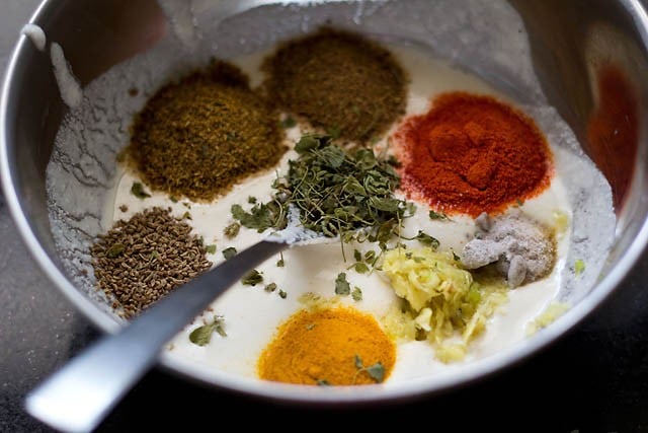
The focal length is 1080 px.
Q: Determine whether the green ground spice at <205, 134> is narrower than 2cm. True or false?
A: False.
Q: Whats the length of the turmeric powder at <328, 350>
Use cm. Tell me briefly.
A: Roughly 3.6cm at its longest.
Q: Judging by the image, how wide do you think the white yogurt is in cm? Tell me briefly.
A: 13.3cm wide.
